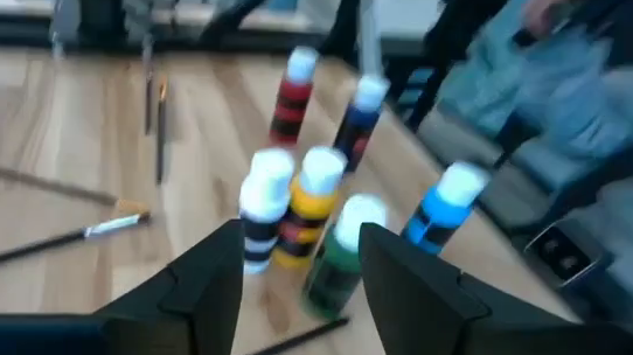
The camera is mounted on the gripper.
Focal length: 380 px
On which side of the gripper does the blue bottle seen at (x=444, y=204) appear in the picture, right or left? right
Assume the gripper stays where it is. Does the white-and-black bottle seen at (x=268, y=204) need to move right to align with it? Yes
If the gripper were moved 10 centimeters forward, would its fingertips stop short of the blue bottle seen at (x=444, y=204)? Yes
Is advancing the gripper 20 centimeters enough to take its fingertips past the white-and-black bottle seen at (x=268, y=204)? Yes
